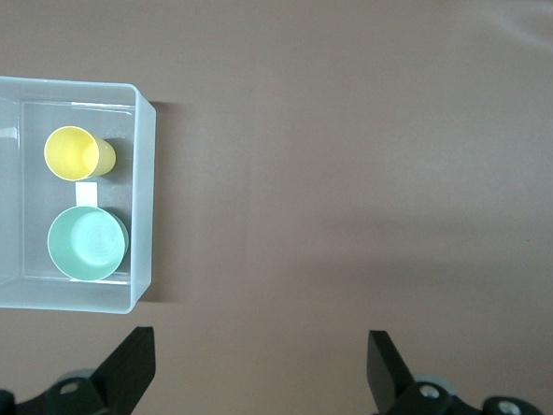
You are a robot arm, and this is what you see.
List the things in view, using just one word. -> Containers
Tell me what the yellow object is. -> The yellow object is a small cup.
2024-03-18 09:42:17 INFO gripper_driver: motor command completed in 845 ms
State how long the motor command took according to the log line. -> The motor command took 845 ms.
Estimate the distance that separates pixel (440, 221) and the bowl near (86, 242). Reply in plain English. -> The segment joining pixel (440, 221) and the bowl near (86, 242) has a length of 59.7 centimeters.
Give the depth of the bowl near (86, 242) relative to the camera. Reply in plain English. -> Relative to the camera, the bowl near (86, 242) sits at a depth of 60.8 centimeters.
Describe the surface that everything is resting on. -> A smooth, plain brownish-grey surface.
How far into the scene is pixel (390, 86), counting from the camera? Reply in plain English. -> Measured from the camera, pixel (390, 86) is 59.2 centimeters away.
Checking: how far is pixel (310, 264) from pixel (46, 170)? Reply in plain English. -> Pixel (310, 264) and pixel (46, 170) sit about 46.5 centimeters from each other.
